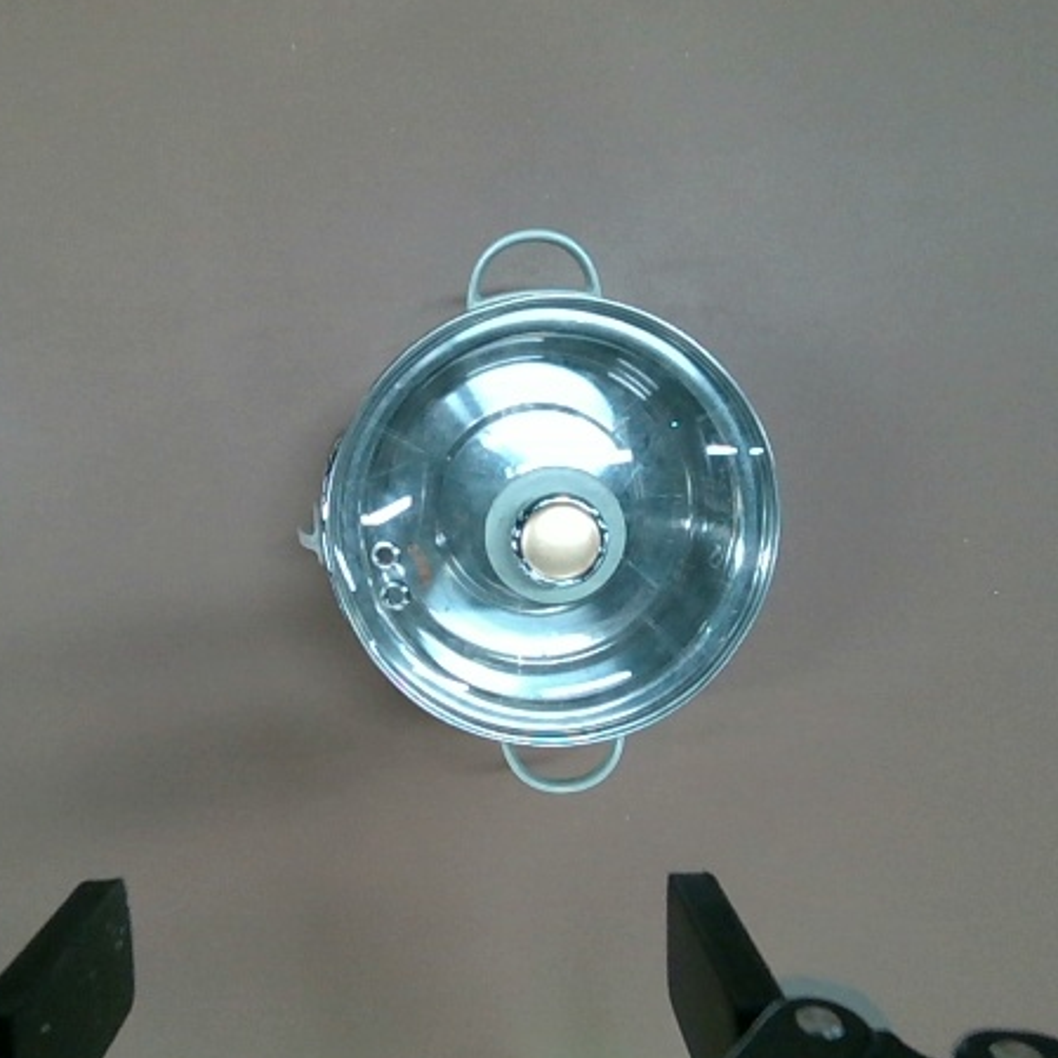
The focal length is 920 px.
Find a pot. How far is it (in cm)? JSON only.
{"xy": [545, 531], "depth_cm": 43.3}
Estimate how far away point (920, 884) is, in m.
0.651
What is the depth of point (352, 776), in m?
0.645
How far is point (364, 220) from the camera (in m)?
0.592
